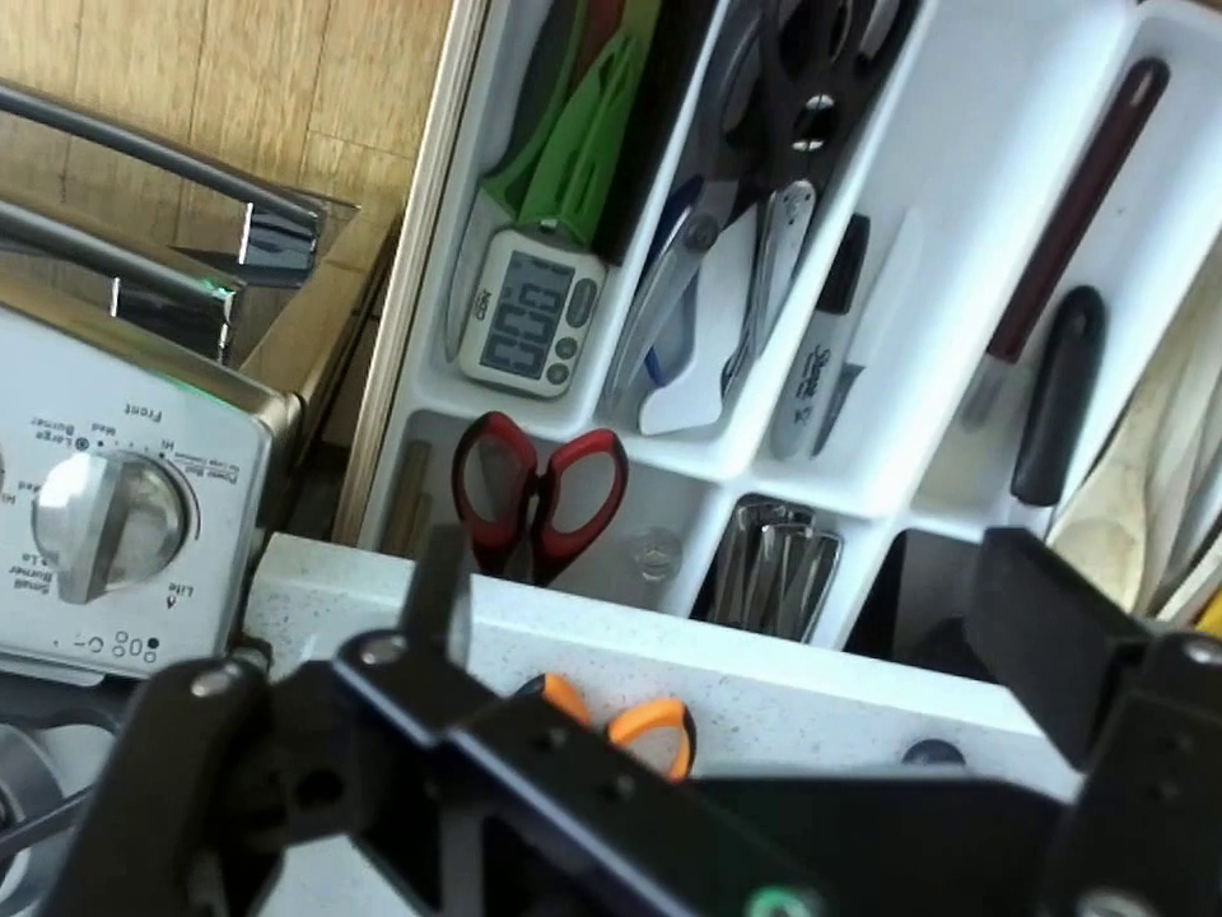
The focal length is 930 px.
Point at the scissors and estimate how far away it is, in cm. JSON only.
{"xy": [491, 441], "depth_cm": 49.9}
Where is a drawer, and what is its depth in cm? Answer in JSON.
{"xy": [1007, 71], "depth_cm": 46.9}
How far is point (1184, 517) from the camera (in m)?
0.57
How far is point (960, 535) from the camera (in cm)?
54.5
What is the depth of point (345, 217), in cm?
95.9
